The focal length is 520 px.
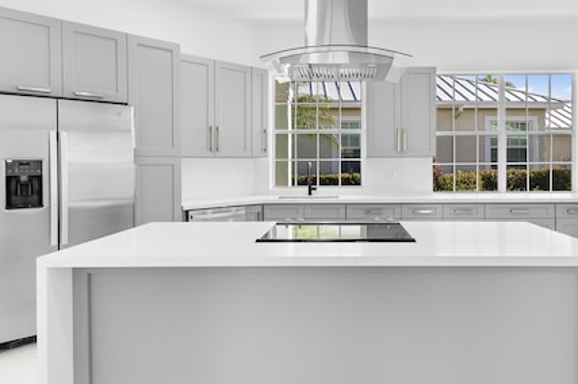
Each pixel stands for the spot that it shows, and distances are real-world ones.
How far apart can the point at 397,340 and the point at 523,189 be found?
4257mm

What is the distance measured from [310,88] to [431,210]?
1.96 metres

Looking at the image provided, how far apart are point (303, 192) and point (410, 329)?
12.3 ft

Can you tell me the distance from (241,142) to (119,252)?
11.0 ft

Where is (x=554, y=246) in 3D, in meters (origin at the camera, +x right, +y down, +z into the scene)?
(1.08, 0.22, 2.03)

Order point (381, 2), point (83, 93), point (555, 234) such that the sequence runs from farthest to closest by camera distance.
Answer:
point (381, 2)
point (83, 93)
point (555, 234)

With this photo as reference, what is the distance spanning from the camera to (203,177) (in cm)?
546

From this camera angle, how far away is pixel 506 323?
2.09 m

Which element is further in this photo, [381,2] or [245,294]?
[381,2]

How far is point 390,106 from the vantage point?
17.8ft

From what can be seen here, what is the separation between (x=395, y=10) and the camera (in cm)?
515

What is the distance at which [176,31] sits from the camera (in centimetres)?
520

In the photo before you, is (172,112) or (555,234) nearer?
(555,234)

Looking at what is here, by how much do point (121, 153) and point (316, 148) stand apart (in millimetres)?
2411

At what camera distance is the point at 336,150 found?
586cm

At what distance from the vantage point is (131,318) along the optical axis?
7.44ft

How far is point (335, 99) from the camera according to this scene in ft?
19.0

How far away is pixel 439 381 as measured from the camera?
2.14m

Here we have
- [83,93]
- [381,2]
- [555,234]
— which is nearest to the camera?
[555,234]

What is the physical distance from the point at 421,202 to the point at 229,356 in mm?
3313

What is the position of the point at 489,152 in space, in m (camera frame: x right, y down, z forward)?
(2.30, -0.46, 5.76)

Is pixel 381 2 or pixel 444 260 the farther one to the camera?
pixel 381 2

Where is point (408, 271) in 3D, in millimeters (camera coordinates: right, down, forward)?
(494, 327, 2136)
